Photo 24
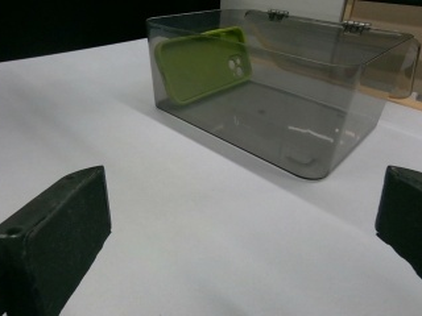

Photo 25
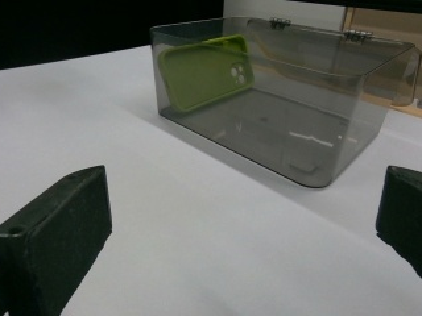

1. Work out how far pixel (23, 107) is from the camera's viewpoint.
The photo places pixel (23, 107) at a depth of 36.7 cm.
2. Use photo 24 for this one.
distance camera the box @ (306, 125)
The box @ (306, 125) sits 22.1 cm from the camera.
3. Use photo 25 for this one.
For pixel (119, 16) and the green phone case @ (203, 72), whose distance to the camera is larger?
Measured from the camera, the farther of pixel (119, 16) and the green phone case @ (203, 72) is pixel (119, 16).
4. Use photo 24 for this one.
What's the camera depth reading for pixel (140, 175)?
From the lens, pixel (140, 175) is about 24.5 cm away.
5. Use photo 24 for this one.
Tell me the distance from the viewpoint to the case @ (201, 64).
The photo places the case @ (201, 64) at a depth of 26.7 cm.
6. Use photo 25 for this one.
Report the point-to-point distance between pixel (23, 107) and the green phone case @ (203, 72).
In the real scene, pixel (23, 107) and the green phone case @ (203, 72) are separated by 25.3 cm, point to point.
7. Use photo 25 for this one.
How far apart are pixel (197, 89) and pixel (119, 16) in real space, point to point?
Pixel (197, 89) and pixel (119, 16) are 109.4 cm apart.
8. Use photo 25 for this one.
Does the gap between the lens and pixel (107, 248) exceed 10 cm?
Yes
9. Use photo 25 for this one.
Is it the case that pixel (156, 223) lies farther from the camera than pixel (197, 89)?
No
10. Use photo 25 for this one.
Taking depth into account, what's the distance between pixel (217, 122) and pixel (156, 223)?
Pixel (156, 223) lies at a distance from pixel (217, 122) of about 12.2 cm.
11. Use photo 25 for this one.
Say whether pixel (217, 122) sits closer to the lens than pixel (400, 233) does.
No
